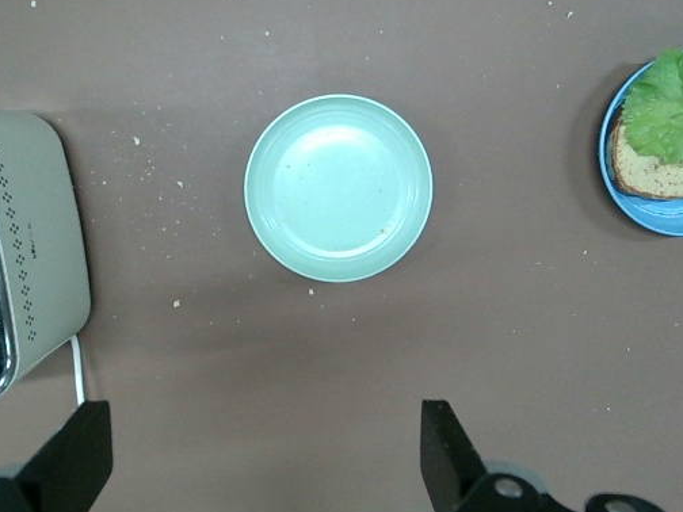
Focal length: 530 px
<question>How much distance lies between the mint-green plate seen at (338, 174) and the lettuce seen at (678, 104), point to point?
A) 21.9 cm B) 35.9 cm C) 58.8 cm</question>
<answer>B</answer>
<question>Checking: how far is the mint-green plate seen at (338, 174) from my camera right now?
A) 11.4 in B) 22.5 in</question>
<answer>B</answer>
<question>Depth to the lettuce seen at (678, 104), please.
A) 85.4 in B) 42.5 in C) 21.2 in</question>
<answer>C</answer>
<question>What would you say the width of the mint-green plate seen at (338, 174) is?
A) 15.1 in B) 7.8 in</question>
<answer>B</answer>
